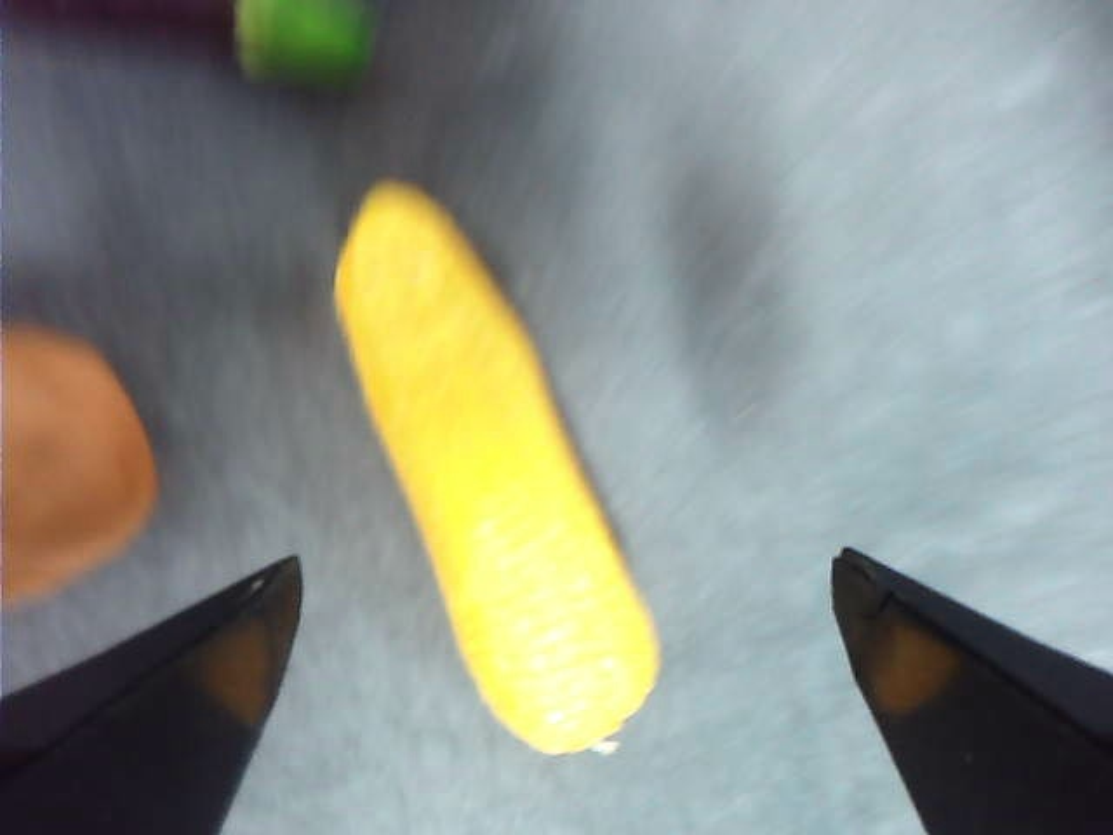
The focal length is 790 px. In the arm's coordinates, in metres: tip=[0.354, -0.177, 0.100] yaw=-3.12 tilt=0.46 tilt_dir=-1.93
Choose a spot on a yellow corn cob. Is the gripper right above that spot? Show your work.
Yellow corn cob: pixel (496, 470)
Going straight down, the gripper lands at: (537, 555)
Error right in the image ≈ -0.009 m
Error up in the image ≈ 0.018 m
Image right, in the arm's axes = (cos(yaw), sin(yaw)) = (cos(-3.12), sin(-3.12)) = (-1.000, -0.022)
Image up, in the arm's axes = (-sin(yaw), cos(yaw)) = (0.022, -1.000)
Move = error right × image right + error up × image up = -0.009 × (-1.000, -0.022) + 0.018 × (0.022, -1.000) = (0.009, -0.018) m
New position = tip + move = (0.354, -0.177) + (0.009, -0.018) = (0.363, -0.195) m
Length of the move = √(0.009² + (-0.018)²) = 0.02012 m
Lined up (within 0.02 m)? 0.02012 ≥ 0.02, so no
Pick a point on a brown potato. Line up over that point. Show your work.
Brown potato: pixel (61, 456)
Going straight down, the gripper lands at: (537, 555)
Error right in the image ≈ -0.091 m
Error up in the image ≈ 0.022 m
Image right, in the arm's axes = (cos(yaw), sin(yaw)) = (cos(-3.12), sin(-3.12)) = (-1.000, -0.022)
Image up, in the arm's axes = (-sin(yaw), cos(yaw)) = (0.022, -1.000)
Move = error right × image right + error up × image up = -0.091 × (-1.000, -0.022) + 0.022 × (0.022, -1.000) = (0.091, -0.020) m
New position = tip + move = (0.354, -0.177) + (0.091, -0.020) = (0.445, -0.197) m
Length of the move = √(0.091² + (-0.020)²) = 0.093 m
Lined up before moving (within 0.02 m)? 0.093 ≥ 0.02, so no
